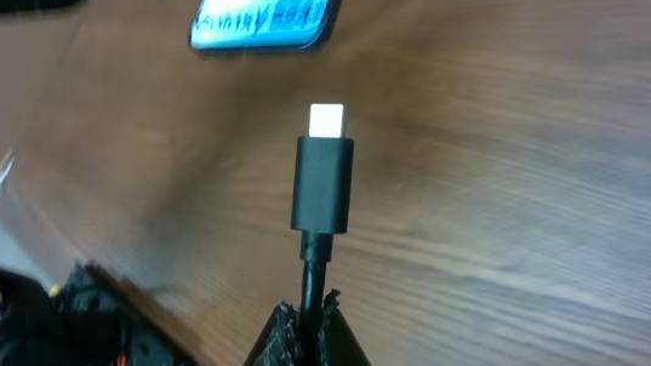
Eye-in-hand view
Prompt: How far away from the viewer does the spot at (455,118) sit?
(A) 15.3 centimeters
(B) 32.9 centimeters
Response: B

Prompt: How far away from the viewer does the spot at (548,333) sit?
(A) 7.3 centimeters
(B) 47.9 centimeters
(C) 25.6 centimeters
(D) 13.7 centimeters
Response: C

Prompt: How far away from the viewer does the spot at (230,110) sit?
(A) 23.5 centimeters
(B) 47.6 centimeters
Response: B

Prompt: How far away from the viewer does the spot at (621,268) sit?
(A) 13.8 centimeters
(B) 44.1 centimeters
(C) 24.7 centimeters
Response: C

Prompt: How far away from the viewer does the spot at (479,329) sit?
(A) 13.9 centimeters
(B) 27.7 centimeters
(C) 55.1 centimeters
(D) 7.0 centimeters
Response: B

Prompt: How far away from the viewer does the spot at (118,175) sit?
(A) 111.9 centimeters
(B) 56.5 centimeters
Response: B

